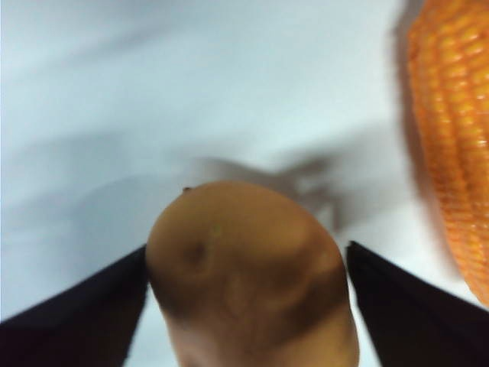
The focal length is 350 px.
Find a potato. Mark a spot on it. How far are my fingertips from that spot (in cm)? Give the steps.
Where the fingertips would meet: pixel (250, 254), depth ≈ 13.3 cm
Potato: pixel (247, 271), depth ≈ 9.7 cm
Forward = object depth - fingertip depth = 9.7 - 13.3 = -3.6 cm
Right of the fingertips ≈ -0.1 cm
Down from the fingertips ≈ -0.2 cm
Distance = √(forward² + right² + down²) = √((-3.6)² + (-0.1)² + (-0.2)²) = 3.6 cm
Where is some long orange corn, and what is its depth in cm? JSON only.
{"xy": [448, 34], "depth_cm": 12.0}
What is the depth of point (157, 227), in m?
0.112
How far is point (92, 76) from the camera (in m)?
0.141
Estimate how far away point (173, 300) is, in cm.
10.1
